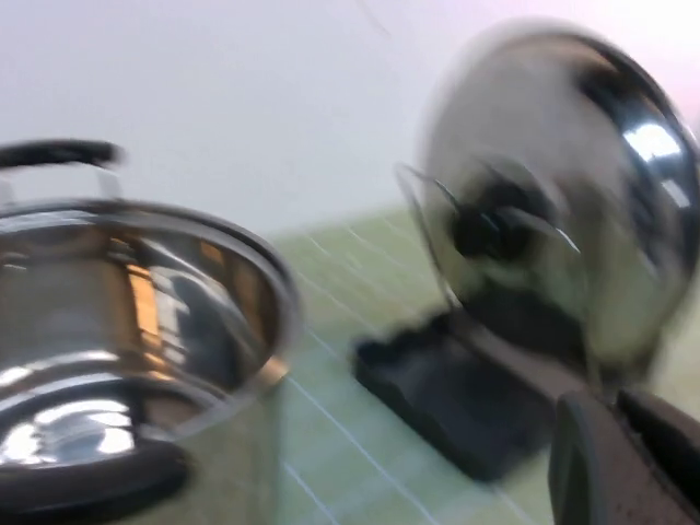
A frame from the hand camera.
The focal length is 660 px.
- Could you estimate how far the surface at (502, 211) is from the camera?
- 17.1 inches
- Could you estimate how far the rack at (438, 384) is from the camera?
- 20.1 inches
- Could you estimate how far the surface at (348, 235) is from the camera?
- 29.1 inches
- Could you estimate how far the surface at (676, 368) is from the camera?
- 22.3 inches
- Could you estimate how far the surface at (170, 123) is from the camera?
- 23.0 inches
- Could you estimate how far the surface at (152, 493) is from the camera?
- 8.4 inches
